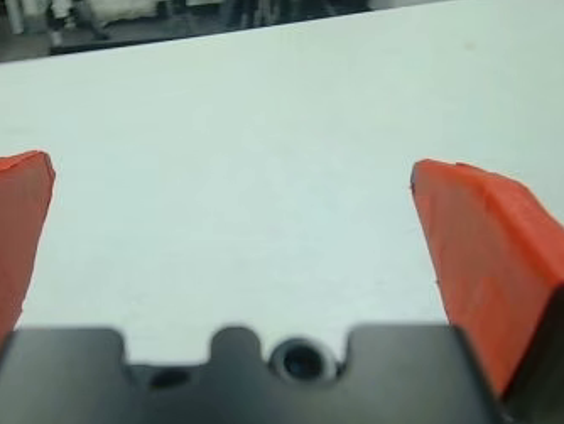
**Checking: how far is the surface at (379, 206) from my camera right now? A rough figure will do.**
Estimated at 33 cm.

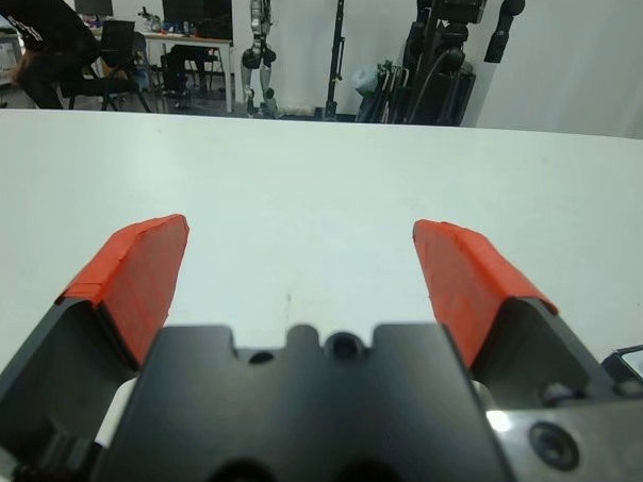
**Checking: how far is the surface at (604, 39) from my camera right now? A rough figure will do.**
Estimated at 220 cm.

